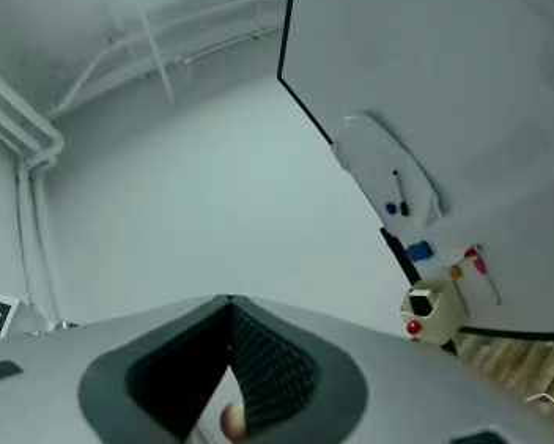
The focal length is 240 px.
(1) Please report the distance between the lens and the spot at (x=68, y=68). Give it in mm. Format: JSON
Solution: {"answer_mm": 1412}
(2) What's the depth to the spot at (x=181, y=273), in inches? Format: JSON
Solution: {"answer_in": 68.3}
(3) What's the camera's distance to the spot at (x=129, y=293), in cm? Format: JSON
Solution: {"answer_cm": 163.6}
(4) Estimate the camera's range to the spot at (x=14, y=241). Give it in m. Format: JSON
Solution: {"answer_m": 1.083}
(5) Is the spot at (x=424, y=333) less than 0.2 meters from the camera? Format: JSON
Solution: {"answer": false}
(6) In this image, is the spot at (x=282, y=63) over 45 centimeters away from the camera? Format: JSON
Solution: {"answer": true}
